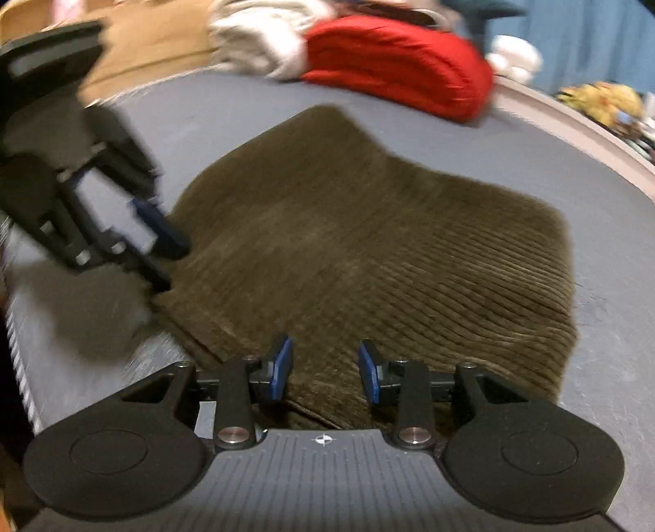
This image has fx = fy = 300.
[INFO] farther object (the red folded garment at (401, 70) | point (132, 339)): red folded garment at (401, 70)
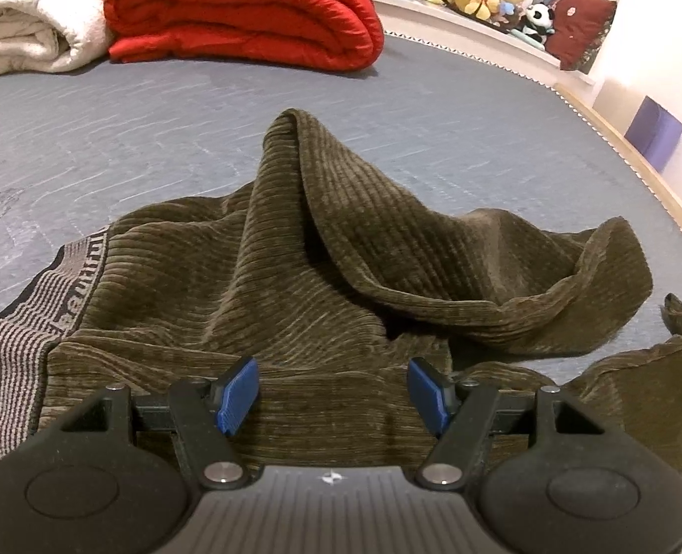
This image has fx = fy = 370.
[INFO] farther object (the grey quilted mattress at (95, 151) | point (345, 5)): point (345, 5)
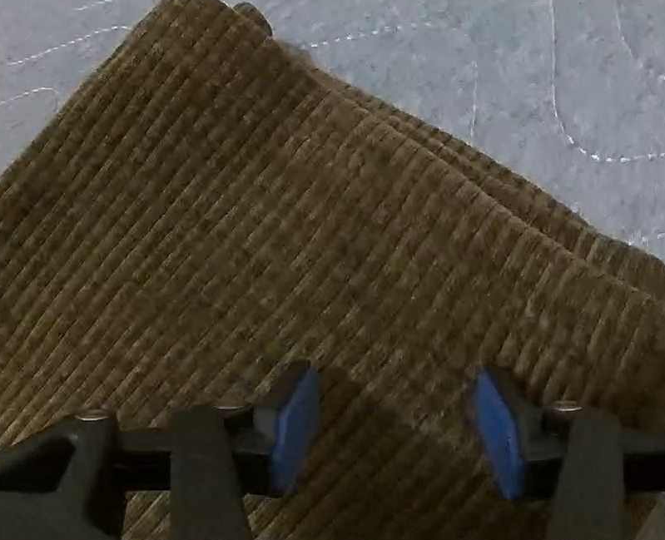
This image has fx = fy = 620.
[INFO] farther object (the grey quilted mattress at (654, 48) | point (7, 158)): point (7, 158)
